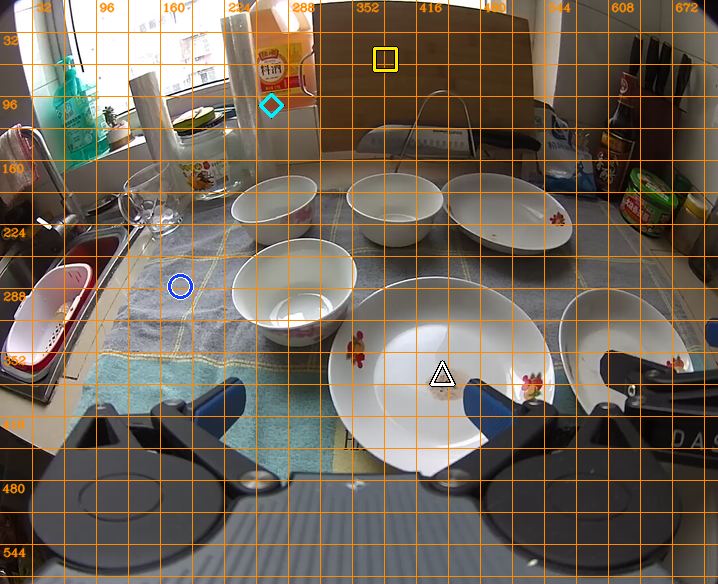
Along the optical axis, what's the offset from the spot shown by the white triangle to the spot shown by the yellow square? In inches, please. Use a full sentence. The front-to-back separation from the spot shown by the white triangle back to the spot shown by the yellow square is 5.1 inches.
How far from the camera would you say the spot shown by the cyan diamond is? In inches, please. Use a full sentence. From the viewpoint of this photo, the spot shown by the cyan diamond is 19.7 inches away.
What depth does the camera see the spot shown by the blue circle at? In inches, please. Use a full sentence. Looking through the camera, the spot shown by the blue circle is about 14.8 inches away.
